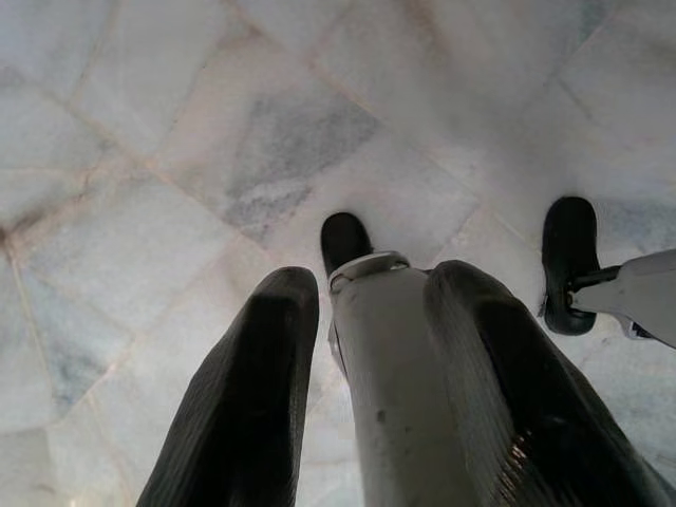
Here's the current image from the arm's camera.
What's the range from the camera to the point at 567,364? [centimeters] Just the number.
6.7
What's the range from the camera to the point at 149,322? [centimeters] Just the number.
66.2
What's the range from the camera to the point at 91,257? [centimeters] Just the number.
65.3
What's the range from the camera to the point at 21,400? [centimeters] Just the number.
68.9
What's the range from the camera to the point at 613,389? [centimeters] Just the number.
65.6
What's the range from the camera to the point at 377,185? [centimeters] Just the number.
62.4
